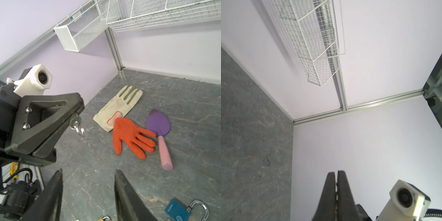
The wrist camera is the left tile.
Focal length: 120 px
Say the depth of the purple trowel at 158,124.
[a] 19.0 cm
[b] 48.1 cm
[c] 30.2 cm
b
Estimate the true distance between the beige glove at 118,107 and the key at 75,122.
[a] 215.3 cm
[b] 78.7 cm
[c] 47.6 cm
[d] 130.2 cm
c
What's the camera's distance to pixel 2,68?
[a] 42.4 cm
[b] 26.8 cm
a
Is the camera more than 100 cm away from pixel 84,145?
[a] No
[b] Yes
a
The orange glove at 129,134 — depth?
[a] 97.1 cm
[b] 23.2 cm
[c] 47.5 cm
c
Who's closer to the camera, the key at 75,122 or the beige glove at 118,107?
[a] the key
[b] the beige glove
a
